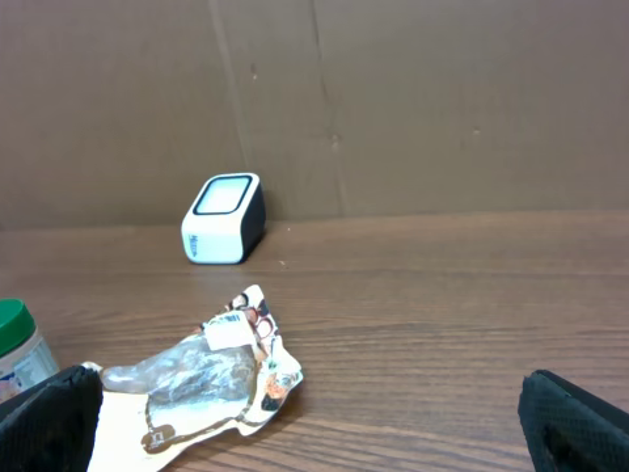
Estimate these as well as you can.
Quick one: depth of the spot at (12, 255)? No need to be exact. around 74 centimeters
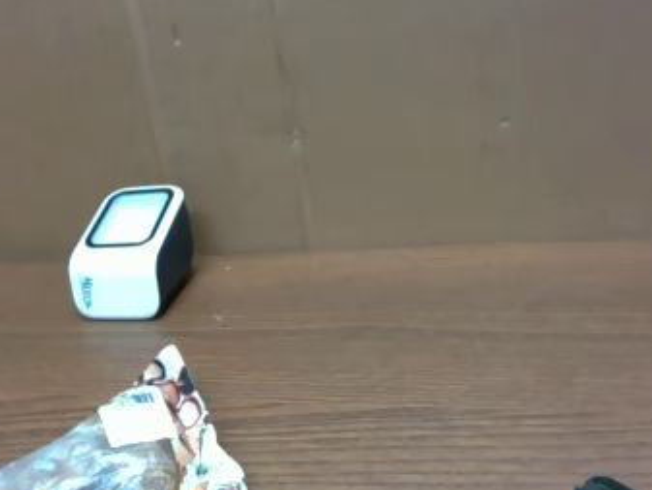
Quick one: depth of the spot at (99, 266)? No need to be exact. around 55 centimeters
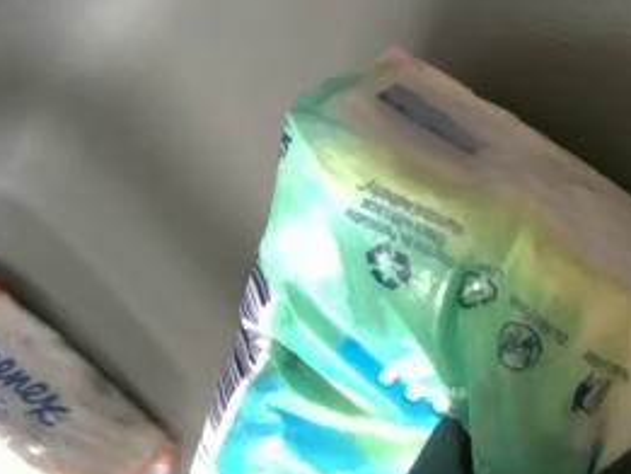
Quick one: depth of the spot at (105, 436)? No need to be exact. around 17 centimeters
